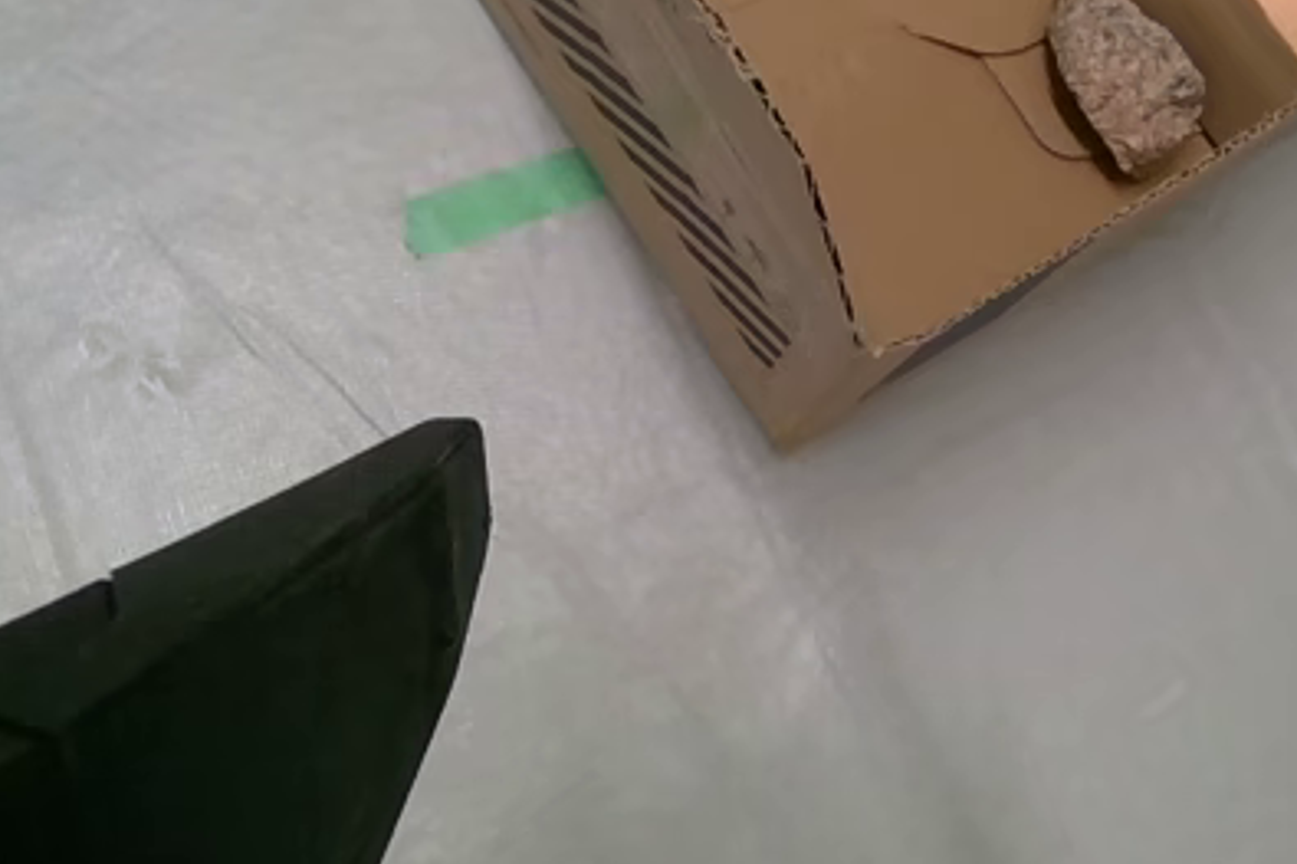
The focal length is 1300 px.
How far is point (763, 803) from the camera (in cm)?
35.4
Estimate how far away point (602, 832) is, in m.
0.342
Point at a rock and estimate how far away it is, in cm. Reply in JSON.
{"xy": [1131, 73], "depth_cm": 43.0}
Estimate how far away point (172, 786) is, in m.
0.065
